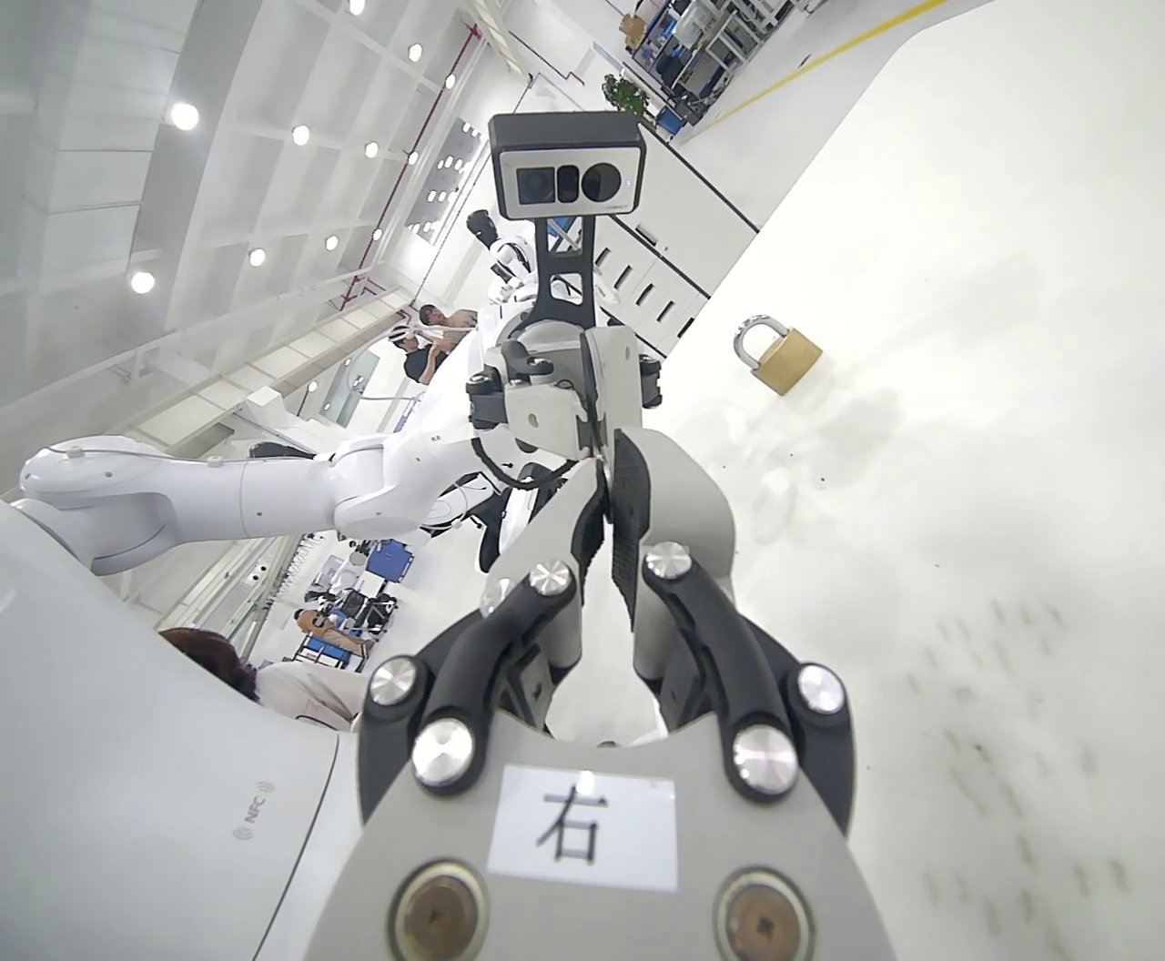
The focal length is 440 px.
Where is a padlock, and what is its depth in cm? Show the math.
Location: (790, 355)
Edges: (753, 373), (790, 329)
Apparent size = sqrt((790 - 753)^2 + (373 - 329)^2) = 57 px
Physical size: about 4.0 cm
Depth = focal length * physical size / apparent size = 440 * 4.0 / 57 = 30.9 cm
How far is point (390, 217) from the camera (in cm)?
578.7
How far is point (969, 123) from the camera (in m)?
0.290
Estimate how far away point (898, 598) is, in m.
0.190
